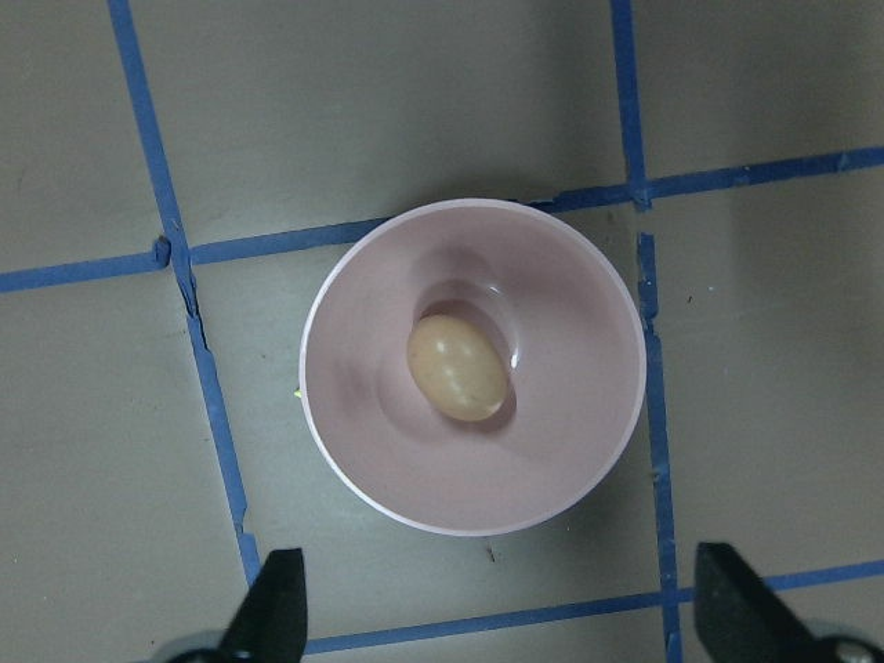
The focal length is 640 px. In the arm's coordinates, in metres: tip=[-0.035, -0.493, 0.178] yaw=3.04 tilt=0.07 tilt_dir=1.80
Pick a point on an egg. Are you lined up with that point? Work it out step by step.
Egg: pixel (456, 366)
Spot straight below the gripper: (466, 396)
Gap right in the picture ≈ -0.005 m
Gap up in the picture ≈ 0.015 m
Picture right, in the arm's axes = (cos(yaw), sin(yaw)) = (cos(3.04), sin(3.04)) = (-0.995, 0.101)
Picture up, in the arm's axes = (-sin(yaw), cos(yaw)) = (-0.101, -0.995)
Move = gap right × picture right + gap up × picture up = -0.005 × (-0.995, 0.101) + 0.015 × (-0.101, -0.995) = (0.003, -0.015) m
Goal = tip + move = (-0.035, -0.493) + (0.003, -0.015) = (-0.032, -0.508) m
Distance to move = √(0.003² + (-0.015)²) = 0.015 m
Lined up (within 0.02 m)? 0.015 < 0.02, so yes
